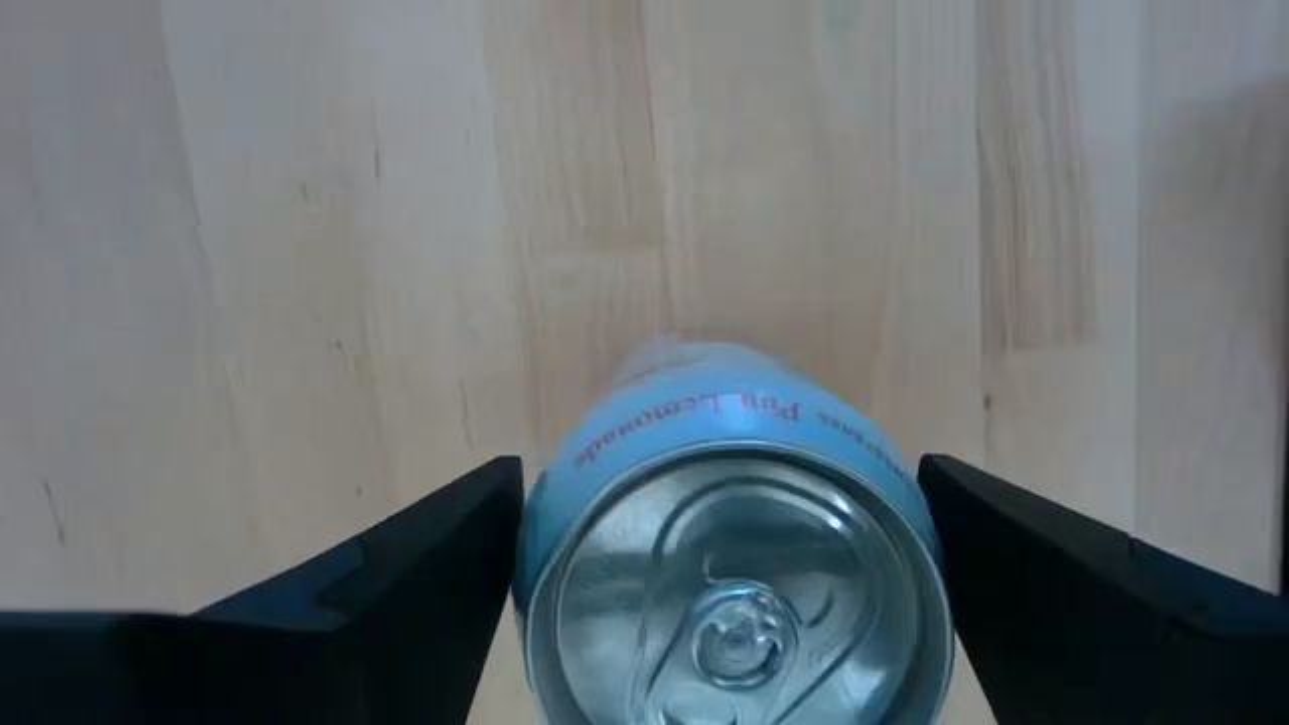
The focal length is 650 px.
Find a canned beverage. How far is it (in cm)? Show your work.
Pixel: (732, 603)
Edge pixels: (522, 533), (933, 533)
Size in the image = 933 − 522 = 411 px
Actual size ≈ 5.7 cm
Depth = focal length × actual size ÷ size in the image = 650 × 5.7 ÷ 411 = 9.0 cm
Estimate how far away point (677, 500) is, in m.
0.085
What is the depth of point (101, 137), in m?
0.193
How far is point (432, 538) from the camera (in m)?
0.076
